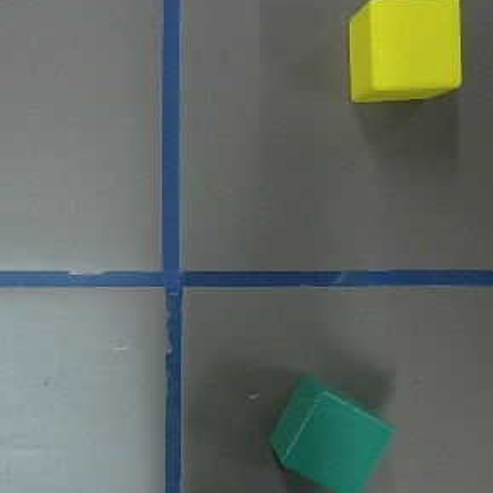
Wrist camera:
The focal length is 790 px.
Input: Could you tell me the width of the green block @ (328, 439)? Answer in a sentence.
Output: For the green block @ (328, 439), the width is 6.0 centimeters.
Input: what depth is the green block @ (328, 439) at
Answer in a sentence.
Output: From the lens, the green block @ (328, 439) is about 44.8 centimeters away.
